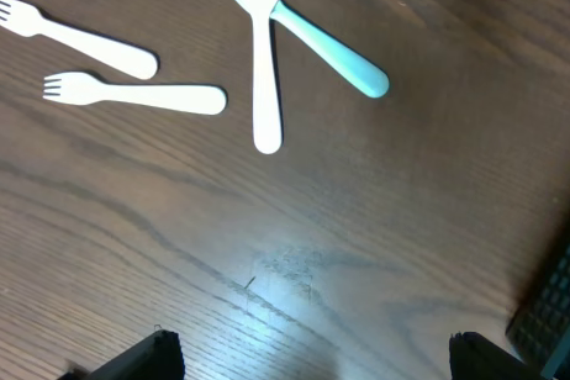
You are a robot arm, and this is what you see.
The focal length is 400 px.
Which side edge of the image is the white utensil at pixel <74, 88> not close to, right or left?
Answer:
Right
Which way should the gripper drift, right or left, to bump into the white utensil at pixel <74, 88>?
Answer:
Left
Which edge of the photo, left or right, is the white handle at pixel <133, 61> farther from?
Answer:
Right
